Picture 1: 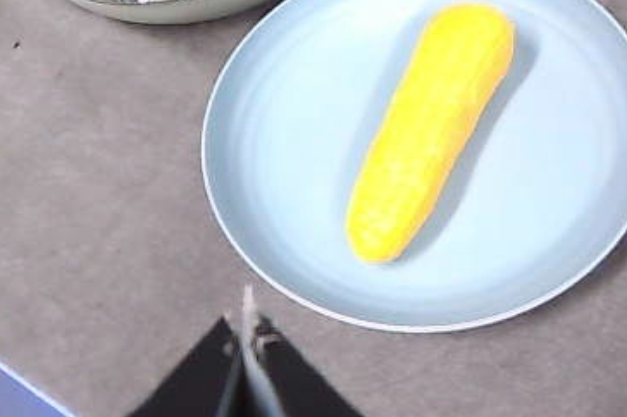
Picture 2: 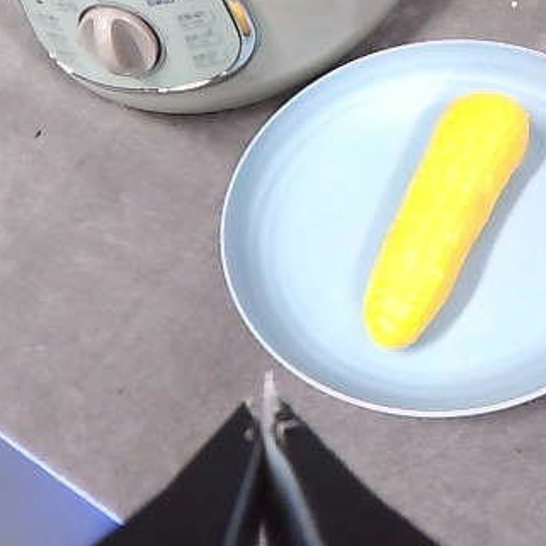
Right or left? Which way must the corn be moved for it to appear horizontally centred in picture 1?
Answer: Left.
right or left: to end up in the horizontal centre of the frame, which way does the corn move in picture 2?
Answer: Left.
